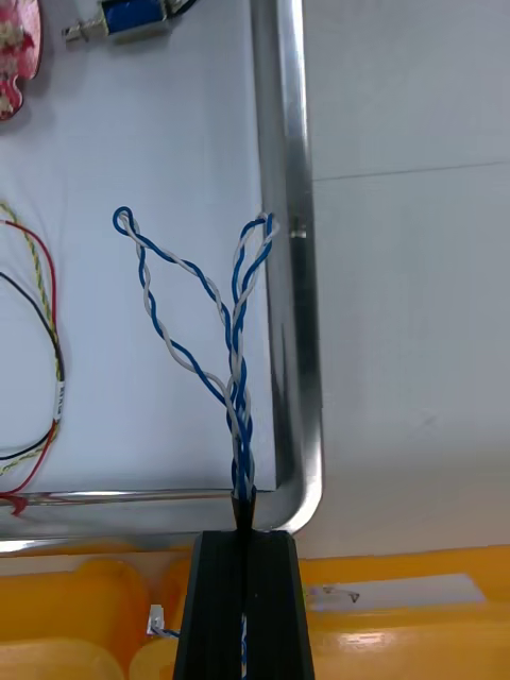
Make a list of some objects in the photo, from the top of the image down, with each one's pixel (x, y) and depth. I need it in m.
red black yellow wire: [46, 312], 0.235 m
metal tray: [160, 520], 0.241 m
orange plastic bin: [87, 623], 0.221 m
orange plastic bin: [468, 641], 0.197 m

